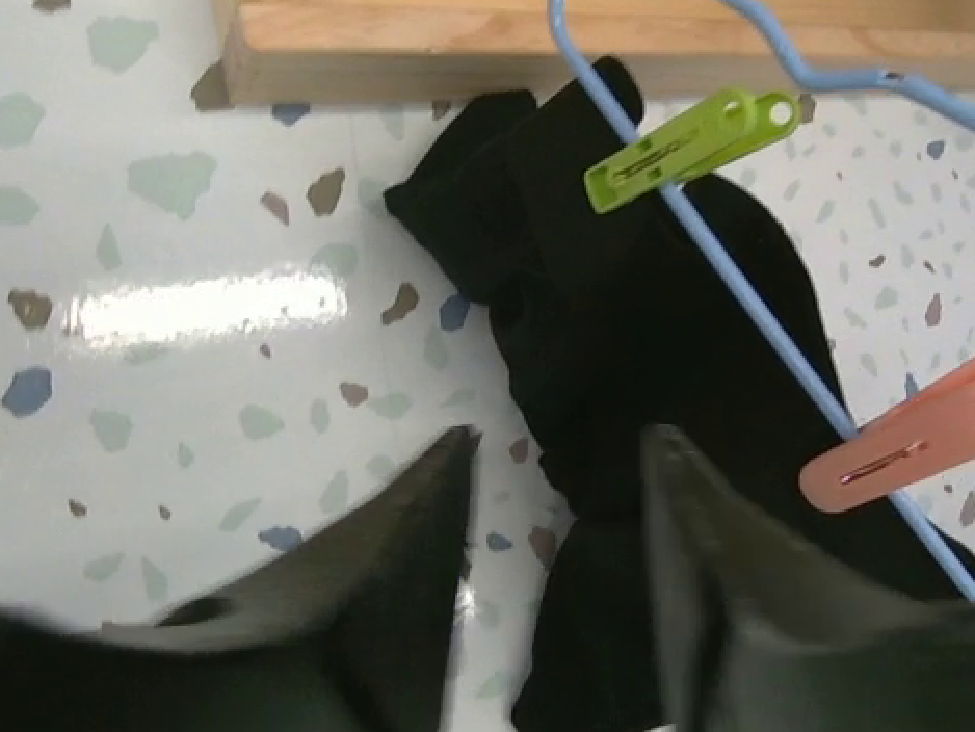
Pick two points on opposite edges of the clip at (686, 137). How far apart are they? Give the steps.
True size ≈ 1.5 cm
Edges: (677, 117), (703, 173)
Size in the image = √((703 - 677)² + (173 - 117)²) = 62 px
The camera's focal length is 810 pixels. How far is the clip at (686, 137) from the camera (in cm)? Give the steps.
Depth = focal length · true size / size in the image = 810 · 1.5 / 62 = 19.6 cm
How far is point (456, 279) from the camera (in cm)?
29.5
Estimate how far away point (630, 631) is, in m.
0.301
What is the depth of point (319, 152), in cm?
31.0
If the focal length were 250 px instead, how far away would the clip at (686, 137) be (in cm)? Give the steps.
Depth = focal length · true size / size in the image = 250 · 1.5 / 62 = 6.0 cm
